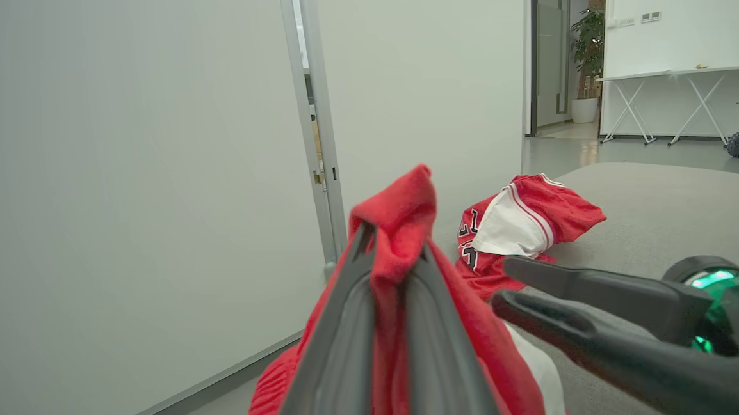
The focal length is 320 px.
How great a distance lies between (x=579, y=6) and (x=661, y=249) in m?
5.355

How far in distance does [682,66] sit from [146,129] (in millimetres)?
4131

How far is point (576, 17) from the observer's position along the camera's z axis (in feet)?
13.892

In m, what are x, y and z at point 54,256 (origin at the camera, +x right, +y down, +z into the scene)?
(-0.557, 0.087, 0.542)

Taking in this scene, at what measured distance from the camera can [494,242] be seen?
503mm

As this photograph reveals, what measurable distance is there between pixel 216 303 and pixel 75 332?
0.250 meters

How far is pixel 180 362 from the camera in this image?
0.701 meters

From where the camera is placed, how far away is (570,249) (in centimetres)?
53.7

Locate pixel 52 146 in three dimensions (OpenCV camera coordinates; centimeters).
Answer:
(-53.7, -10.3, 51.5)

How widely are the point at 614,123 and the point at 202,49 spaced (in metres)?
4.222

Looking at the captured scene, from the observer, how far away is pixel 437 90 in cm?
101.2

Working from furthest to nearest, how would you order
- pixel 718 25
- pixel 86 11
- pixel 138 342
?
pixel 718 25 > pixel 138 342 > pixel 86 11

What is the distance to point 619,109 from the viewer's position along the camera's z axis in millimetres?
3281

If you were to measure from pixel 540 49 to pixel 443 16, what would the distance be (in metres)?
4.218

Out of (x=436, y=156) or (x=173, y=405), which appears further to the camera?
(x=436, y=156)

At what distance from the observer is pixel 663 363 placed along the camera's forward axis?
7.6 centimetres

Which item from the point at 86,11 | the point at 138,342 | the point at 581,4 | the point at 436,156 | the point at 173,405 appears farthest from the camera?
the point at 581,4

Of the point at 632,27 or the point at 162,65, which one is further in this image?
the point at 632,27

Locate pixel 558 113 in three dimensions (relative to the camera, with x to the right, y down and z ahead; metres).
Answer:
(2.946, -1.467, 4.681)

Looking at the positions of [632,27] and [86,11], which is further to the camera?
[632,27]

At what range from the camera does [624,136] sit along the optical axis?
3.360m

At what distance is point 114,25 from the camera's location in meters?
0.529
